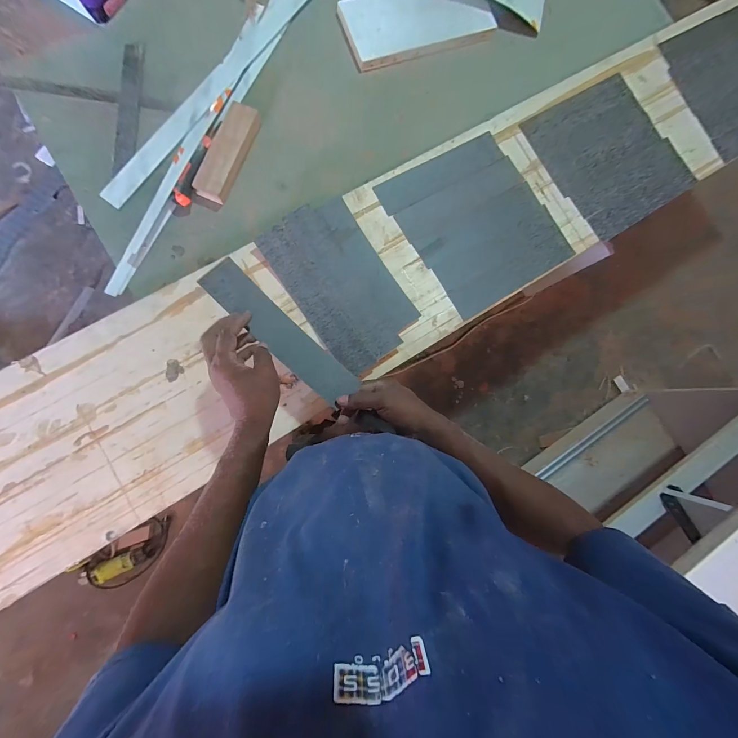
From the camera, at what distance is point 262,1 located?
632 mm

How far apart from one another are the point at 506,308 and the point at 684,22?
2.989 ft

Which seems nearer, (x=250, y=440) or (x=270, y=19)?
(x=250, y=440)

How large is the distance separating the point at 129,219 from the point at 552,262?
761 millimetres

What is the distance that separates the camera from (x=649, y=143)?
0.647m

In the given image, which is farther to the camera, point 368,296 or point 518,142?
point 518,142

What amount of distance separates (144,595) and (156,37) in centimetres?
90.3

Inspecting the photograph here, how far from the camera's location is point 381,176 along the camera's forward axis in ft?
1.978

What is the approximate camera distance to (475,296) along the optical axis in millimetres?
597

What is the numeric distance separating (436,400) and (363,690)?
1.304 meters

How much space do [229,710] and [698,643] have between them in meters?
0.243

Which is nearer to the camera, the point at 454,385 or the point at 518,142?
the point at 518,142

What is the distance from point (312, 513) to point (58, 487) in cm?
47.4

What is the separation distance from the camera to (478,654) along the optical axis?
0.169 metres

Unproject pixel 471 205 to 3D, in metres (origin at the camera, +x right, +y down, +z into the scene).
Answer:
(0.189, -0.301, 0.601)

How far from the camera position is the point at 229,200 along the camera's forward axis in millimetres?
570

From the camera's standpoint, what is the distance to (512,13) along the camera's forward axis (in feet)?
2.186

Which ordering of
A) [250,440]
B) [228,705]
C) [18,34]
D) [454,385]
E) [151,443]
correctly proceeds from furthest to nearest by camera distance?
[454,385] → [18,34] → [151,443] → [250,440] → [228,705]

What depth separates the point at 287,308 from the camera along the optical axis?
0.553 meters

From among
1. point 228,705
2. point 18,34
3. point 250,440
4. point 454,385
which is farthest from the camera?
point 454,385

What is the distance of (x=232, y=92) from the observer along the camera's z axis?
598 mm

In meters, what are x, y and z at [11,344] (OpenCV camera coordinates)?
(-1.415, -0.097, 1.287)

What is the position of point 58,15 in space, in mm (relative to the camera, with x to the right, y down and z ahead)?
(-567, -646, 594)
